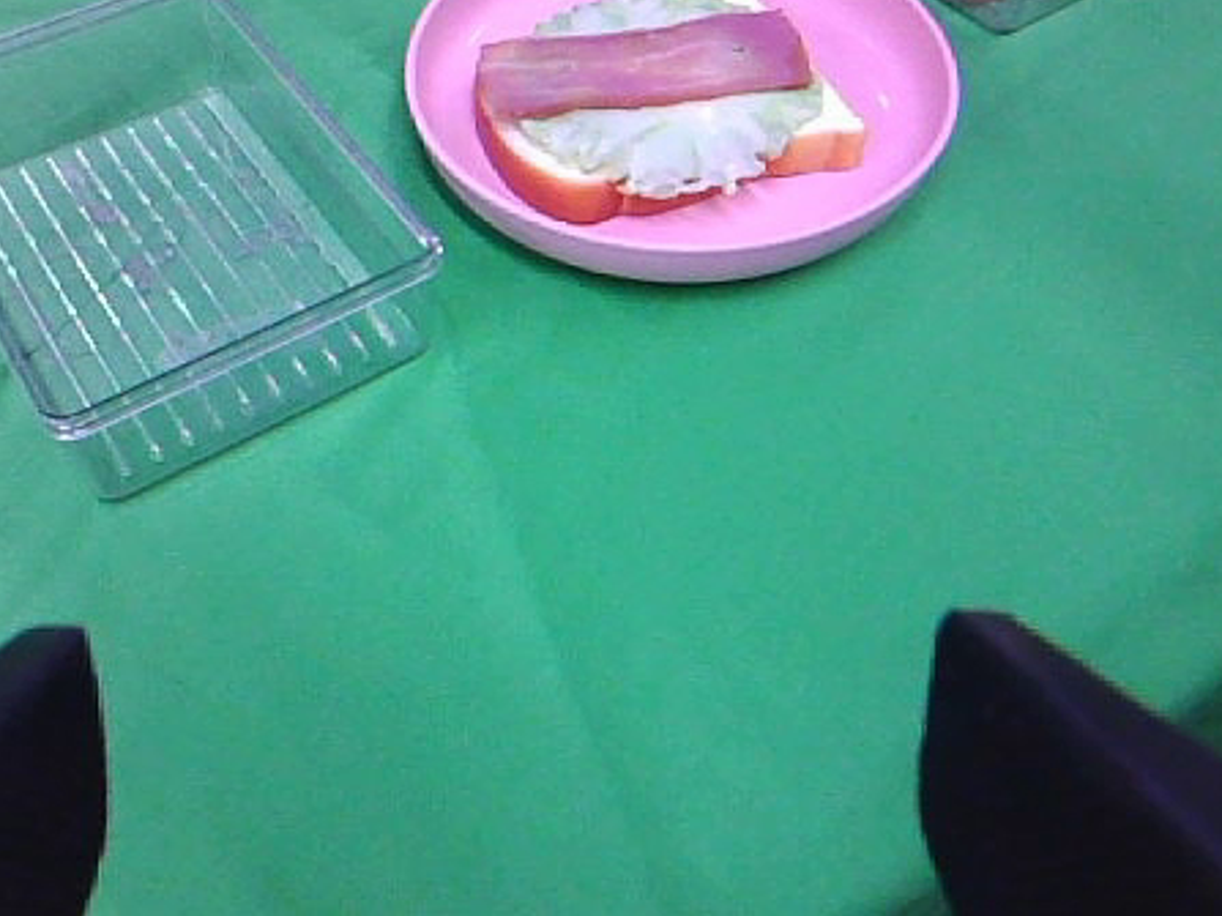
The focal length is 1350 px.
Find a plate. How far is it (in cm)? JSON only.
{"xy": [876, 36], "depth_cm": 54.9}
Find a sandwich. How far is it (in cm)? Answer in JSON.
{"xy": [662, 97], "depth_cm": 50.9}
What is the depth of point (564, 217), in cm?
50.0
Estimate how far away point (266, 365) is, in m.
0.429
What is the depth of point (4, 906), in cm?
9.9
